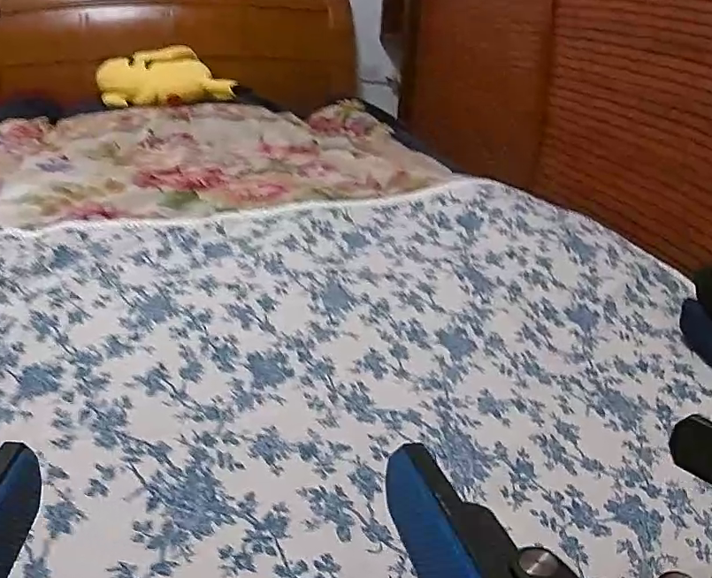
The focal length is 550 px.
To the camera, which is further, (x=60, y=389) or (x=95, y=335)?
(x=95, y=335)

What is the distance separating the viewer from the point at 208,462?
1.271 ft

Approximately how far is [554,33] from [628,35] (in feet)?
0.777

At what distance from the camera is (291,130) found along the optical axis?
1.563 m

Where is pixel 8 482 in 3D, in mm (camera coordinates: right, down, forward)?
(-64, 37, 84)

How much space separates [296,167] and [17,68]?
1.159 metres

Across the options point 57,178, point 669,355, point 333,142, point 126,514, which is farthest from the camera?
point 333,142

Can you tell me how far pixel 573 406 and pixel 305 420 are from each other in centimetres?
28.6

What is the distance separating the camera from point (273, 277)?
0.707 m

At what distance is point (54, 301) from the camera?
553 mm

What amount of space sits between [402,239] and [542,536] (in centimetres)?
58.1

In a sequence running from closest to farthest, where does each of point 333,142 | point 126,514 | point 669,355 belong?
point 126,514
point 669,355
point 333,142

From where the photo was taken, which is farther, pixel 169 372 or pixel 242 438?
pixel 169 372

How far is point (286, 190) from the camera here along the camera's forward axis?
1.062 m

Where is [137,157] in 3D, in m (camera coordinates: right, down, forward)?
(-0.514, -0.325, 1.220)

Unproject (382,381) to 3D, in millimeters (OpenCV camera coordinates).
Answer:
(28, 90, 535)

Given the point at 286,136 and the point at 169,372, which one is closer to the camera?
the point at 169,372

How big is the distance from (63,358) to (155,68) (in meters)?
1.428

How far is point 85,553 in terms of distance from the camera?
0.279m

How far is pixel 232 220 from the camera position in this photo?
0.874m

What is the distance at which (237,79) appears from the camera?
1836 millimetres

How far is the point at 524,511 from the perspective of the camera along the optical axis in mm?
384

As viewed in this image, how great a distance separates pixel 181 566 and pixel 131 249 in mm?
530
